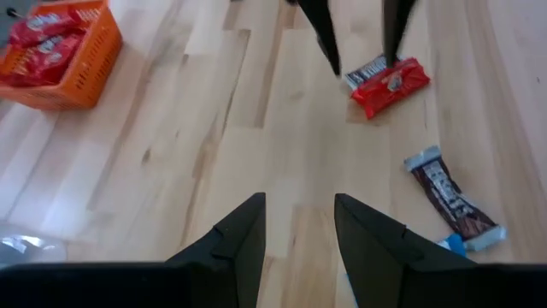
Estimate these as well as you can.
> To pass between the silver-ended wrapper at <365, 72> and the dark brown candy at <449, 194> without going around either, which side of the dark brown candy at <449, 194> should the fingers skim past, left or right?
left
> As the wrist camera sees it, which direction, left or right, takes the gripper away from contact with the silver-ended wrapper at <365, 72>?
left
